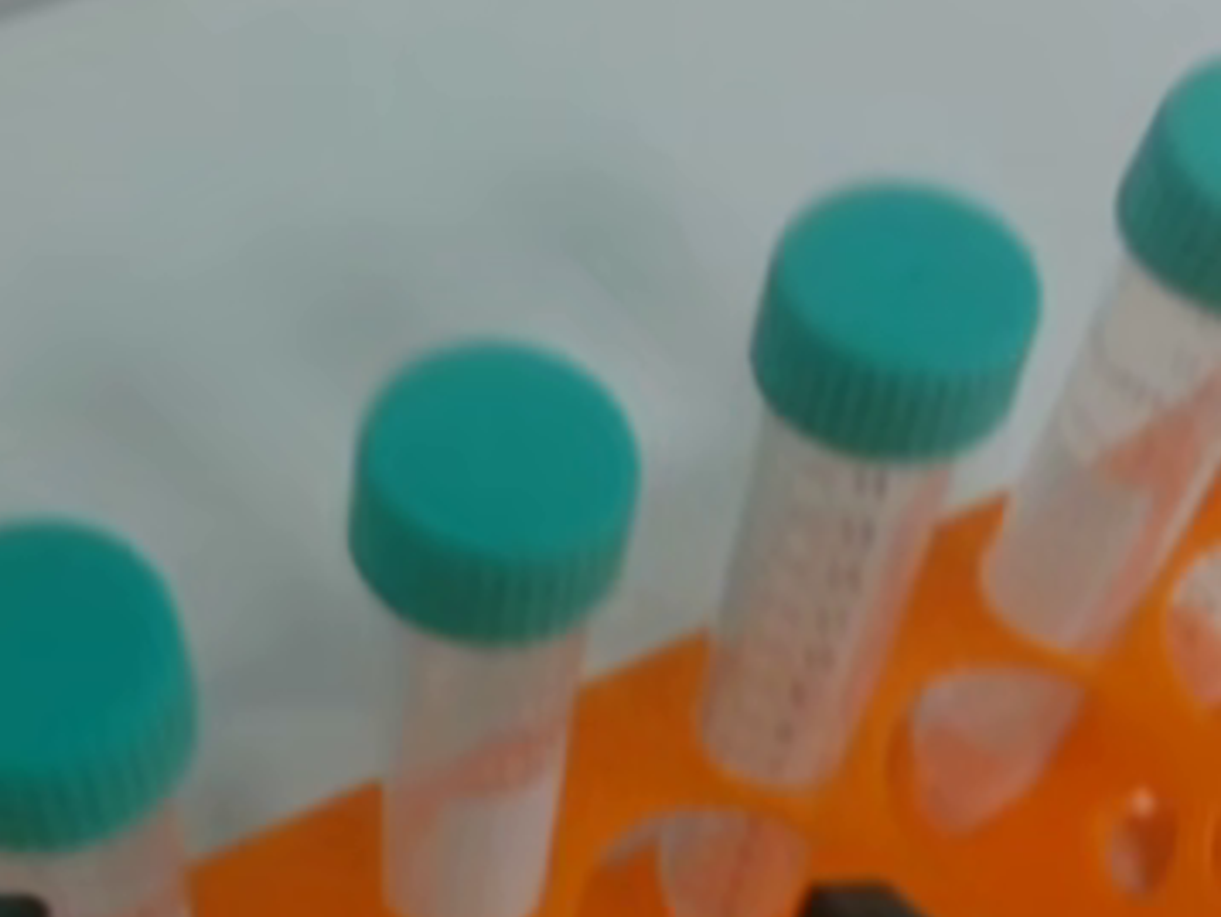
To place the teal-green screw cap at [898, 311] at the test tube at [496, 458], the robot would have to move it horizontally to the left in the image.
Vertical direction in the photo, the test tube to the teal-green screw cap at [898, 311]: up.
